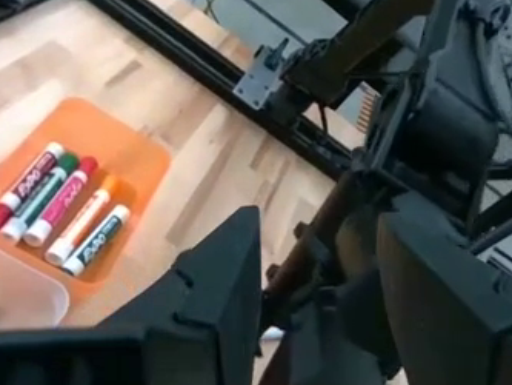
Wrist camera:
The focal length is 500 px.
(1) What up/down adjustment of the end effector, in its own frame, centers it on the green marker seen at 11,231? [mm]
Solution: Down by 166 mm
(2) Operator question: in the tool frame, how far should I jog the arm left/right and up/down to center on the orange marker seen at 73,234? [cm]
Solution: Left by 20.8 cm, down by 18.4 cm
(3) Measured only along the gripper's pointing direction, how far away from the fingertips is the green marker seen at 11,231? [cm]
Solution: Roughly 28.8 cm
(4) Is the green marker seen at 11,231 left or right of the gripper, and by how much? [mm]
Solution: Left by 250 mm
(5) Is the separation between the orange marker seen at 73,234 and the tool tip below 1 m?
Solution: Yes
